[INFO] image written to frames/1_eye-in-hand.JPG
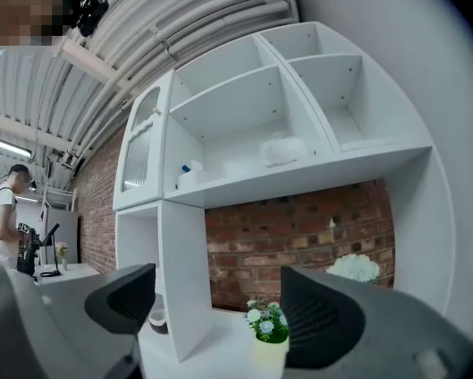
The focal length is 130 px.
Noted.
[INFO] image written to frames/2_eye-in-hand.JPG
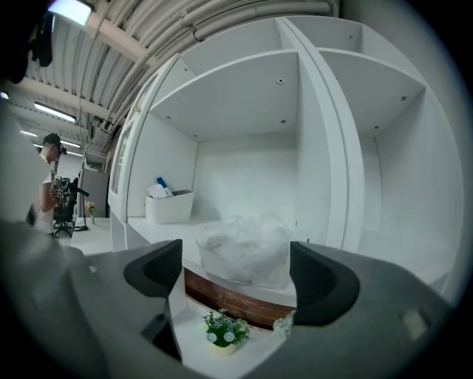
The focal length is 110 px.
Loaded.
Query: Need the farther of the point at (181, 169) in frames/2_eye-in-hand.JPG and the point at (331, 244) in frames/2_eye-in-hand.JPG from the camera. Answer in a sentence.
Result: Between the point at (331, 244) in frames/2_eye-in-hand.JPG and the point at (181, 169) in frames/2_eye-in-hand.JPG, the one that lies farther from the camera is the point at (181, 169) in frames/2_eye-in-hand.JPG.
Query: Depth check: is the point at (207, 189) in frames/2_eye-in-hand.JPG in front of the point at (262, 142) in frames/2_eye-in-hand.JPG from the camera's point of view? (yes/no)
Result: no
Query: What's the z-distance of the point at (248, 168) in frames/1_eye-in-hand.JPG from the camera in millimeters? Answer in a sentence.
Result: In camera coordinates, the point at (248, 168) in frames/1_eye-in-hand.JPG has a depth of 529 mm.
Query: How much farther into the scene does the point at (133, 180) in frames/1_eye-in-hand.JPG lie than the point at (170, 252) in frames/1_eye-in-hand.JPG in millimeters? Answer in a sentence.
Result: Along the depth axis, the point at (133, 180) in frames/1_eye-in-hand.JPG lies beyond the point at (170, 252) in frames/1_eye-in-hand.JPG by 81 mm.
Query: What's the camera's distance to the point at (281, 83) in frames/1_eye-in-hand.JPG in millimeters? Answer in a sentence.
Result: Looking through the camera, the point at (281, 83) in frames/1_eye-in-hand.JPG is about 352 mm away.
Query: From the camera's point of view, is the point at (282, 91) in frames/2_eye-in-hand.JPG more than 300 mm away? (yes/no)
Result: no
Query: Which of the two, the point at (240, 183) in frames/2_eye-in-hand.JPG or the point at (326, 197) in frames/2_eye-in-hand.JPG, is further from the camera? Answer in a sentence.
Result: As for the point at (240, 183) in frames/2_eye-in-hand.JPG and the point at (326, 197) in frames/2_eye-in-hand.JPG, the farther away is the point at (240, 183) in frames/2_eye-in-hand.JPG.
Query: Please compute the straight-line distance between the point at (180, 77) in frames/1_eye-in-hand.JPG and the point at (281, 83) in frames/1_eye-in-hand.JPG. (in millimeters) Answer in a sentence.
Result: The distance from the point at (180, 77) in frames/1_eye-in-hand.JPG to the point at (281, 83) in frames/1_eye-in-hand.JPG is 498 mm.
